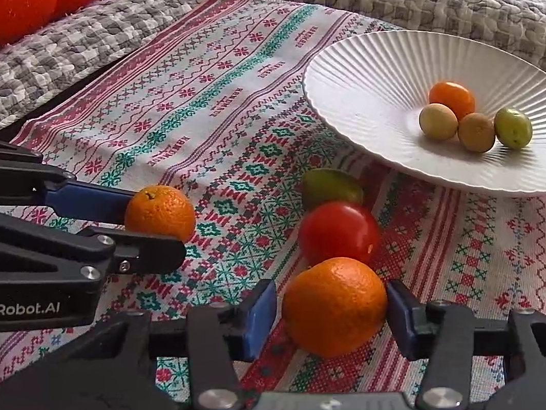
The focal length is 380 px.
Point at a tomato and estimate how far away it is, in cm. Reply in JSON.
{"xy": [339, 233], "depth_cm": 16.8}
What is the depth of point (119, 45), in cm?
36.2
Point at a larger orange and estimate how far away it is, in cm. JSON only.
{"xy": [335, 305], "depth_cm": 13.2}
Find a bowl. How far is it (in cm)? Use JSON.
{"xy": [358, 82], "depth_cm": 26.9}
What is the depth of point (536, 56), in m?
0.370
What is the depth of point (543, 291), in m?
0.164
